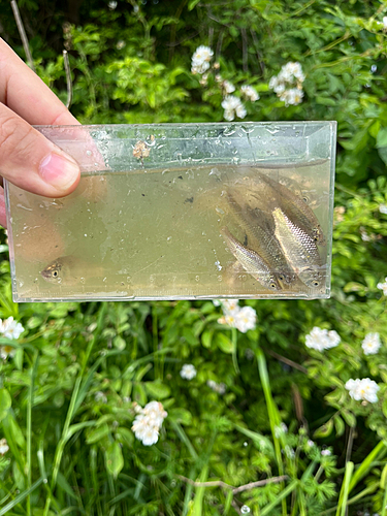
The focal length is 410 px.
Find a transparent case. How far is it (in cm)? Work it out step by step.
Location: (182, 215)
Endpoints: (8, 233), (330, 196)
Apparent size = sqrt((330 - 8)**2 + (233 - 196)**2) = 324 px
Real size ~ 14.3 cm
Distance from the camera = focal length * real size / apparent size = 410 * 14.3 / 324 = 18.1 cm
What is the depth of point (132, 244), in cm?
18.2
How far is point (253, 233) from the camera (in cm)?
17.9
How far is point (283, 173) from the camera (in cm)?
17.9
